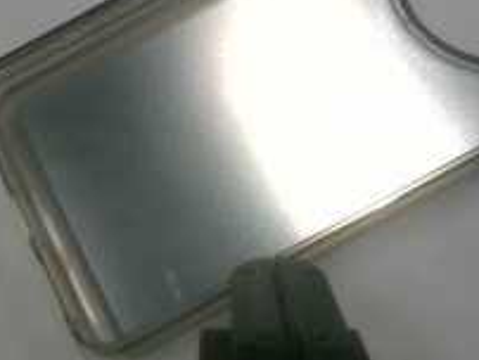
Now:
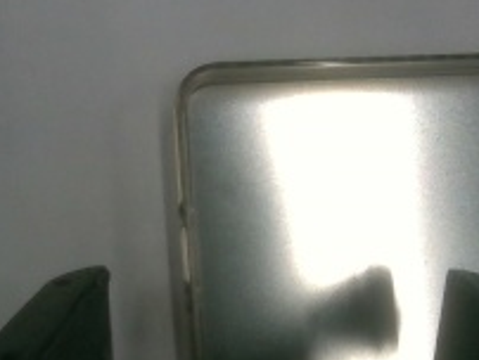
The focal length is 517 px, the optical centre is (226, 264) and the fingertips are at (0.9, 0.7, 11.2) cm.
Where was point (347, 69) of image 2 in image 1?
[106, 17]
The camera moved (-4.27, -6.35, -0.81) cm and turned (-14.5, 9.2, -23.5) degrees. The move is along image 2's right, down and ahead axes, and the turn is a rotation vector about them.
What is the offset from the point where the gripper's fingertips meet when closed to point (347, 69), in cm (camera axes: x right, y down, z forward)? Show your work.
Same point in image 1: (106, 17)
Lens distortion: small
With the camera's turn undone = (106, 17) rotated by (14.5, -9.2, 23.5) degrees = (152, -238)
Shift in y = -238 - 69 = -307 px
Pixels from centre = -238 - 264 = -502 px
Depth = (focal length * move down - pixels from centre * move ahead) / shift = (517 * (-6.35) - (-502) * (-0.81)) / (-307) = (-3282.95 - 406.62) / (-307) = -3689.57 / (-307) = 12.0 cm
Right of the camera = (x - centre x) * depth / focal length = (347 - 226) * 12.0 / 517 = 2.8 cm
Down from the camera = (y - centre y) * depth / focal length = (69 - 264) * 12.0 / 517 = -4.5 cm
Offset = (right, down, depth) - fingertips = (2.8, -4.5, 12.0) - (0.9, 0.7, 11.2) = (1.9, -5.2, 0.8) cm
If I closed now, would that point be between the fingertips? no
